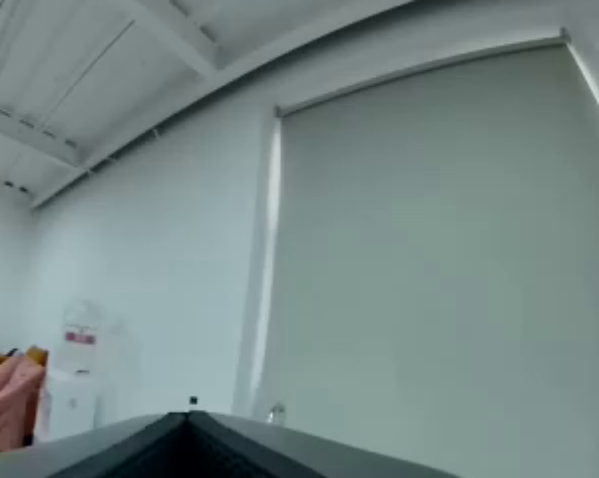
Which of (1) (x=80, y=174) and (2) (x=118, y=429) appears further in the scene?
(1) (x=80, y=174)

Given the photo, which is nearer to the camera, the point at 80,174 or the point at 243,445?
the point at 243,445

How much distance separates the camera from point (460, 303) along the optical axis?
1046mm

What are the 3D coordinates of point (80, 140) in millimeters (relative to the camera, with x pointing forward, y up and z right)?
(2125, 929, -1852)

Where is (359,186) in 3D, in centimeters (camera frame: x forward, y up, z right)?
(136.2, 22.8, 26.3)

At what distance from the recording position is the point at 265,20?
1.435 m

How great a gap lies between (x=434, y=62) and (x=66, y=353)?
2382 millimetres

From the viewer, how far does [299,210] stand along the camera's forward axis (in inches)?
57.03

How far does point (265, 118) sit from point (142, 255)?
106.3cm

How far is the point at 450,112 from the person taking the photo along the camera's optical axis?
128.8cm

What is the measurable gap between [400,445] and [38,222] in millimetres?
3985

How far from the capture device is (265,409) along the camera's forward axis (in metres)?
1.172

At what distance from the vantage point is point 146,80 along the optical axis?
66.11 inches

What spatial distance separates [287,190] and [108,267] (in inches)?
51.13

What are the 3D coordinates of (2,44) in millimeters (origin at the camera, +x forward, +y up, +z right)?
(1106, 1303, -1698)

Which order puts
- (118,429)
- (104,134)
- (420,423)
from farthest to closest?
1. (104,134)
2. (420,423)
3. (118,429)

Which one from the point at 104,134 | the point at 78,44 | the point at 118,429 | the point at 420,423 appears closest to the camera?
the point at 118,429

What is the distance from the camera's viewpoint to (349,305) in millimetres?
1203

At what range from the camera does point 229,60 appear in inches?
59.05

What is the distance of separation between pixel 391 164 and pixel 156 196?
1.342m

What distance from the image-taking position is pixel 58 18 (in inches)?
44.07

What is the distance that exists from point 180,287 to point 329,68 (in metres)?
1.344
